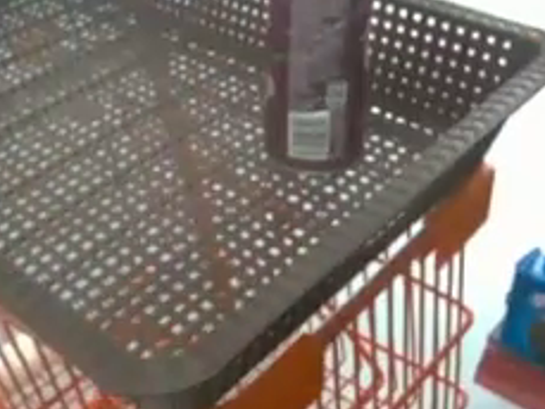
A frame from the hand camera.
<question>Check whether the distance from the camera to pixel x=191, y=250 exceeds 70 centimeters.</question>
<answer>No</answer>
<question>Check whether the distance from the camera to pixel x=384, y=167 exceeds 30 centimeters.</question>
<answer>Yes</answer>
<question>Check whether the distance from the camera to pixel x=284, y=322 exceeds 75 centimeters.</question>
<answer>No</answer>
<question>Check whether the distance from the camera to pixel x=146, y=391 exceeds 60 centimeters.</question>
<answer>No</answer>
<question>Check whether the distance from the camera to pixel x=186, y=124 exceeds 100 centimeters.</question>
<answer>No</answer>
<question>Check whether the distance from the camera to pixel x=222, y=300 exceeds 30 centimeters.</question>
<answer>Yes</answer>
